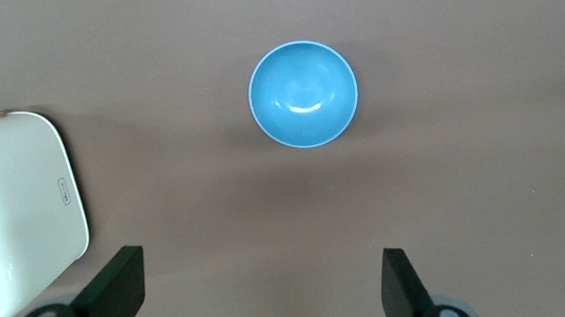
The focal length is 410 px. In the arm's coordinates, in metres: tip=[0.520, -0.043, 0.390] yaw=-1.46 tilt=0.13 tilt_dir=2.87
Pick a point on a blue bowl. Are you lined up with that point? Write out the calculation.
Blue bowl: pixel (302, 92)
Spot straight below the gripper: (297, 91)
Error right in the image ≈ 0.007 m
Error up in the image ≈ -0.001 m
Image right, in the arm's axes = (cos(yaw), sin(yaw)) = (cos(-1.46), sin(-1.46)) = (0.111, -0.994)
Image up, in the arm's axes = (-sin(yaw), cos(yaw)) = (0.994, 0.111)
Move = error right × image right + error up × image up = 0.007 × (0.111, -0.994) + (-0.001) × (0.994, 0.111) = (0.000, -0.007) m
Target = tip + move = (0.520, -0.043) + (0.000, -0.007) = (0.520, -0.050) m
Distance to move = √(0.000² + (-0.007)²) = 0.007 m
Lined up (within 0.02 m)? 0.007 < 0.02, so yes
